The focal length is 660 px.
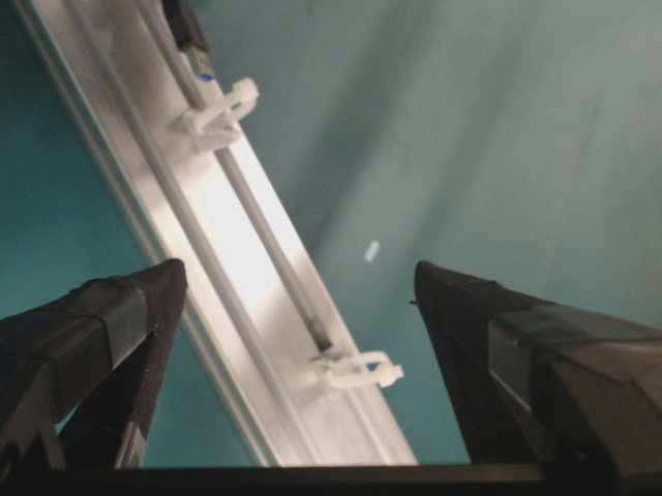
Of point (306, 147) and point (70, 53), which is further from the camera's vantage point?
point (306, 147)

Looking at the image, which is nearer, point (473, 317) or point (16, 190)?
point (473, 317)

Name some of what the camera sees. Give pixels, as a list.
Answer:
- ring (357, 370)

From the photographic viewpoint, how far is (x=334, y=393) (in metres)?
0.285

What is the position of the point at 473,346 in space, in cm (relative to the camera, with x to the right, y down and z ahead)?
(2.9, 1.9, 12.3)

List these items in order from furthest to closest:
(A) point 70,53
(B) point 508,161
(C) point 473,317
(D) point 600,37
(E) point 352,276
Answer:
1. (D) point 600,37
2. (B) point 508,161
3. (E) point 352,276
4. (A) point 70,53
5. (C) point 473,317

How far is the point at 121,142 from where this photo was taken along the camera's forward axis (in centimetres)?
27.0

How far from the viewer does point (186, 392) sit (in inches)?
11.37

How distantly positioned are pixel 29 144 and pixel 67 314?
200 mm

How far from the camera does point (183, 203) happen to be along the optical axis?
27.6 cm

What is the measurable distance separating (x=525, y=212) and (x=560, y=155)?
59 mm

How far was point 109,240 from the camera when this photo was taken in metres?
0.287

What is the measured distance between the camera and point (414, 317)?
14.05 inches

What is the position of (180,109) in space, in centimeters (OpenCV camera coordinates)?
(-5.9, -5.8, 28.4)

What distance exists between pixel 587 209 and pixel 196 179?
0.287m

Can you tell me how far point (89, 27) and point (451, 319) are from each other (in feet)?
0.698

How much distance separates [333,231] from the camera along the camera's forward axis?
0.345m

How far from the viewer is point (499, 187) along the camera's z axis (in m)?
0.411
